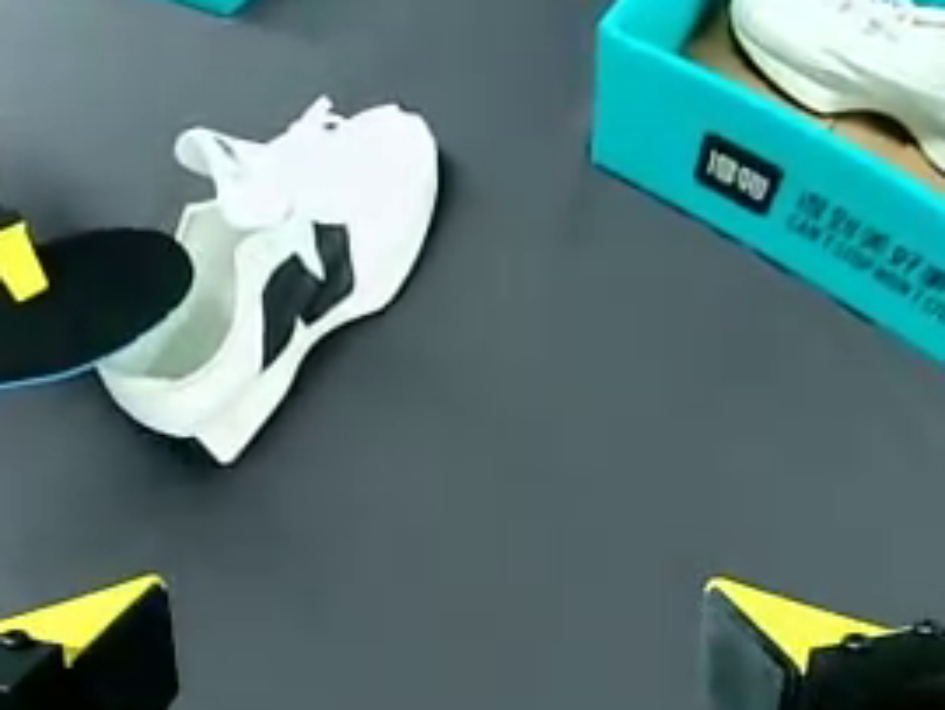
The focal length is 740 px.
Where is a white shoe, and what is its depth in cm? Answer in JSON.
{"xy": [302, 243], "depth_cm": 45.4}
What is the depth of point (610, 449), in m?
0.45
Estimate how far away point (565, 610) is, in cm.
41.9
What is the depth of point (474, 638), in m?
0.42
